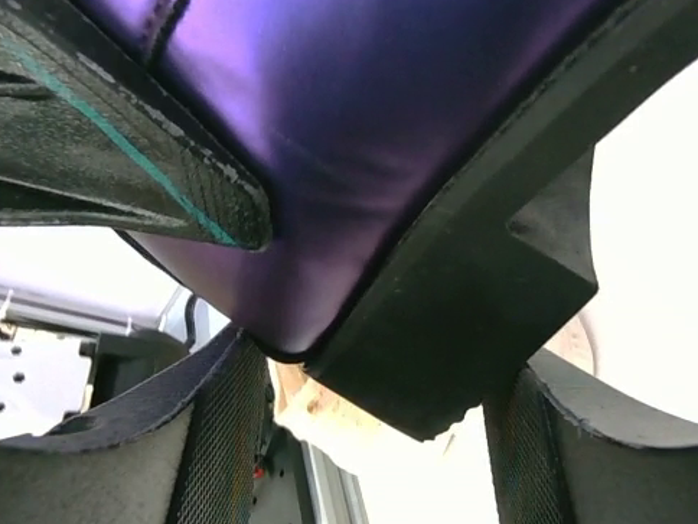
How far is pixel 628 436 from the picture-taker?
6.3cm

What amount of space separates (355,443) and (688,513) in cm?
25.9

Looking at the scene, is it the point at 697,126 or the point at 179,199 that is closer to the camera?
the point at 179,199

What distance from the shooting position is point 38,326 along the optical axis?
69.7 centimetres

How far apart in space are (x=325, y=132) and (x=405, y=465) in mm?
270

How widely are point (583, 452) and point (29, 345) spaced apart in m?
0.374

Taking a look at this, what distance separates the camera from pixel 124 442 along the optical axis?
0.067 m

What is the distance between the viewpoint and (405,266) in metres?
0.086

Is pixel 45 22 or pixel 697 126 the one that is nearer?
pixel 45 22

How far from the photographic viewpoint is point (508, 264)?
0.276 ft

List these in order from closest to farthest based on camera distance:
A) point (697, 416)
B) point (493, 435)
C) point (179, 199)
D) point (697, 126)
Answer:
point (179, 199) < point (493, 435) < point (697, 416) < point (697, 126)

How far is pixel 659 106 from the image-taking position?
0.863 feet

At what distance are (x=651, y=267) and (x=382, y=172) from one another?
0.214m

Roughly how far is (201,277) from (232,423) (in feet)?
0.086

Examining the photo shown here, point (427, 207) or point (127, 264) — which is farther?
point (127, 264)

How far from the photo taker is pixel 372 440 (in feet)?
0.972

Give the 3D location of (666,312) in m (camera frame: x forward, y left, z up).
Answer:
(0.233, -0.136, -0.022)

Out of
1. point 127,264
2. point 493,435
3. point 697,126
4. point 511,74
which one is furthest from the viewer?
point 127,264

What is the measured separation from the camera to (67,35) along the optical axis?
71 mm

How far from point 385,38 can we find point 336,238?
0.031 meters

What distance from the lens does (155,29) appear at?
0.239 feet

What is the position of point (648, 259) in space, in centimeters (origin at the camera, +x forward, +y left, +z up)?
(24.7, -13.6, 0.1)

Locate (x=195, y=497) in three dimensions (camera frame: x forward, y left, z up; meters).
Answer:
(0.080, 0.021, -0.032)
